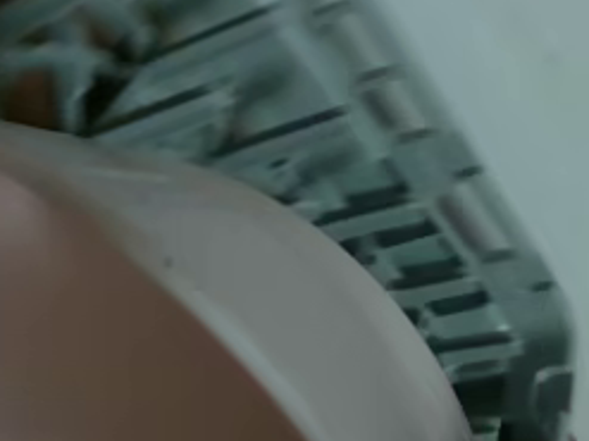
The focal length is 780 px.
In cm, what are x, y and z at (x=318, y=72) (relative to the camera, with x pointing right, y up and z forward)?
(1.3, 7.2, 37.9)

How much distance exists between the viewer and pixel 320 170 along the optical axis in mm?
419

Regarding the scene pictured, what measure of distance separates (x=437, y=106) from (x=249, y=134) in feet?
0.316

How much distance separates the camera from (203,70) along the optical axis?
37.5cm

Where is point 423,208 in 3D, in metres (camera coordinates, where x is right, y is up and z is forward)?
(0.071, 0.007, 0.425)

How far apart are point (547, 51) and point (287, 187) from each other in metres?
0.154

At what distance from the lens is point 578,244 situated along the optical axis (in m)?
0.476

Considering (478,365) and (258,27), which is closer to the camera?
(258,27)

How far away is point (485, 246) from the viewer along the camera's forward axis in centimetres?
43.1

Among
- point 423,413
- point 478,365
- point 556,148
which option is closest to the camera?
point 423,413

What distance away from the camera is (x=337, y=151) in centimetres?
40.8

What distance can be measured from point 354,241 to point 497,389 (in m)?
0.122

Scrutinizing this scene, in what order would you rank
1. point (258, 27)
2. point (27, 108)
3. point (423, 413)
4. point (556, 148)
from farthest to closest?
1. point (556, 148)
2. point (258, 27)
3. point (27, 108)
4. point (423, 413)

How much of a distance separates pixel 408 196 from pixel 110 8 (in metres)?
0.174

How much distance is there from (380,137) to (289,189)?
0.058m

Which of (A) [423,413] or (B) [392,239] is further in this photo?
(B) [392,239]

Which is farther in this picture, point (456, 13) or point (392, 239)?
point (392, 239)

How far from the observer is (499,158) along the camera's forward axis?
446 mm

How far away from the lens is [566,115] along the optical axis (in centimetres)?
40.9

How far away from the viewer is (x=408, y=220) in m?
0.436

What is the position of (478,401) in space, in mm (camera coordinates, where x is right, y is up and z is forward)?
(109, -108, 454)

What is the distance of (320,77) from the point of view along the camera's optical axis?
0.381m

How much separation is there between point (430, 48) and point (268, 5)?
0.094 m
